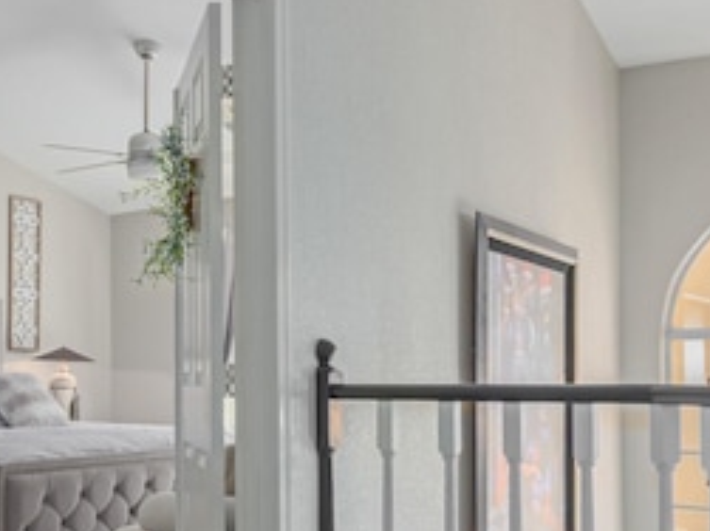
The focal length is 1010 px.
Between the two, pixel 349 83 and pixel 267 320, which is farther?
pixel 349 83

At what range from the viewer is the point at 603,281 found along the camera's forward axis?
5878 mm

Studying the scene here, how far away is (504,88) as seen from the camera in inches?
171

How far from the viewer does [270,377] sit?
250 cm

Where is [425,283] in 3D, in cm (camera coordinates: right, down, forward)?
(22, 7, 347)

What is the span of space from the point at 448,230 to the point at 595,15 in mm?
2458

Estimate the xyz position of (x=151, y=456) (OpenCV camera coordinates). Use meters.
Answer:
(-1.00, 0.94, 4.88)

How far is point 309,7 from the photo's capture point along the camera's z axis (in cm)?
279

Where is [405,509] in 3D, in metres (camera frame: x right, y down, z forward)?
(0.16, 0.79, 3.29)

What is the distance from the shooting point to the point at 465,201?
3.87 meters

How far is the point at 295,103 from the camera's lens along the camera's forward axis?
2.67m

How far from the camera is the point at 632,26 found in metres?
5.79

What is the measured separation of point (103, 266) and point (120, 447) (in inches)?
125

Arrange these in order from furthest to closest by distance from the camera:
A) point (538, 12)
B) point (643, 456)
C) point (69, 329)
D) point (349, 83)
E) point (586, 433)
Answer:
point (69, 329) > point (643, 456) > point (538, 12) > point (349, 83) > point (586, 433)

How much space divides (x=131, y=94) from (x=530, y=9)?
237 cm

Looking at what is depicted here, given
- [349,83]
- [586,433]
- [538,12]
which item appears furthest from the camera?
[538,12]

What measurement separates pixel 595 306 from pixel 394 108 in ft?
9.16

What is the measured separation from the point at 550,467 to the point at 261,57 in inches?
108

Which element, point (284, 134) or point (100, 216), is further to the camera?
point (100, 216)

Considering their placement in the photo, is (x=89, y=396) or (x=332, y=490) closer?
(x=332, y=490)

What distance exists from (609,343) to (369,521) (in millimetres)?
3337

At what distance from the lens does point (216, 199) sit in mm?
2591

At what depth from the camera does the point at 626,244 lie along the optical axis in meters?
6.19
